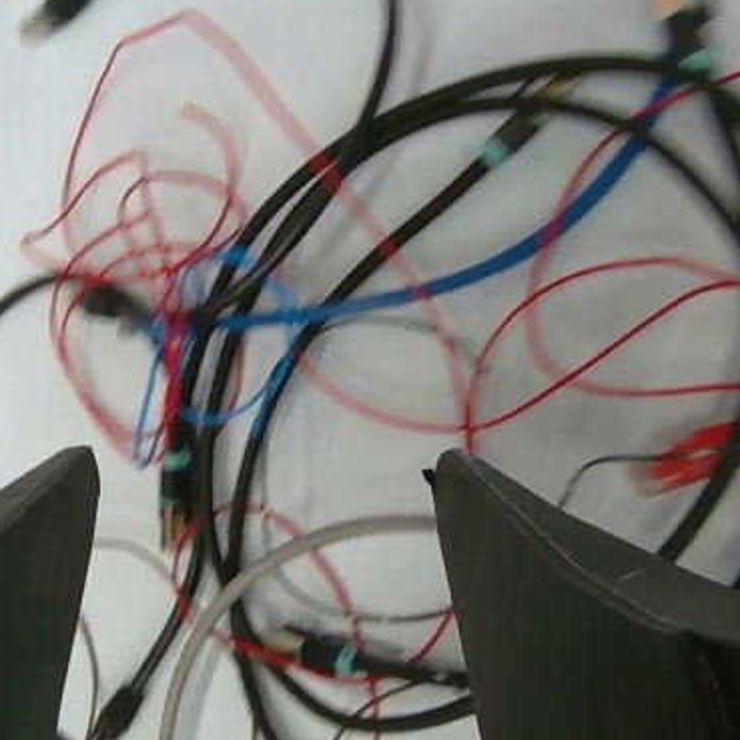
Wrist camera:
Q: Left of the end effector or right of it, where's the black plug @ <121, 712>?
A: Left
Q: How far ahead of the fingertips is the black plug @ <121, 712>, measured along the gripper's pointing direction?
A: 1 in
